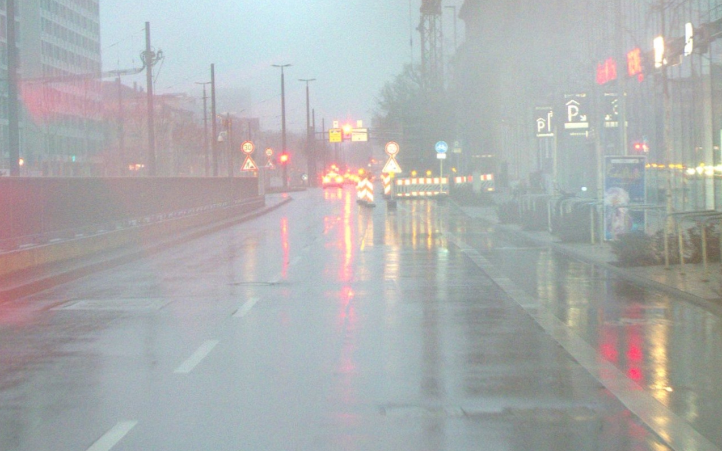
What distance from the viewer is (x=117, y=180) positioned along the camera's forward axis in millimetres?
35580

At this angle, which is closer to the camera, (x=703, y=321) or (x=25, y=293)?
(x=703, y=321)

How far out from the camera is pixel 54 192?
2917cm

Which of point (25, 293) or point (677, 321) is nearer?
point (677, 321)

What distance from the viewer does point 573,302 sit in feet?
64.5

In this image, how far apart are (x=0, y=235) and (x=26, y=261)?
0.89 m

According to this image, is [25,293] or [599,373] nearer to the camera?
[599,373]

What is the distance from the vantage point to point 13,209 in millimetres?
26045

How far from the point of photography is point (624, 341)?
19.7m

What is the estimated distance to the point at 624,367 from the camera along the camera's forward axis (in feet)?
63.9

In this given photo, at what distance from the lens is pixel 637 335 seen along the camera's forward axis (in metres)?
19.6

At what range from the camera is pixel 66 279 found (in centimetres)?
2633

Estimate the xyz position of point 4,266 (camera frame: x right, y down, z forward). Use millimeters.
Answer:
(-4533, 524, 24724)

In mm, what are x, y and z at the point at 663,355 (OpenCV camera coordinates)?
(3048, 1299, 19605)

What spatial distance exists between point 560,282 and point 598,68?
219 cm

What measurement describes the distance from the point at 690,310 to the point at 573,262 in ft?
4.17

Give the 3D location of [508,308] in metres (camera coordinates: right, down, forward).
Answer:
(1.50, 0.84, 19.76)

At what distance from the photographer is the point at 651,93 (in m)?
19.7

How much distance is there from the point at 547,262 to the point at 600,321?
804mm

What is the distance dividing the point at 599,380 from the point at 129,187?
19030 mm

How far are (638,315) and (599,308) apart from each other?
0.41 metres
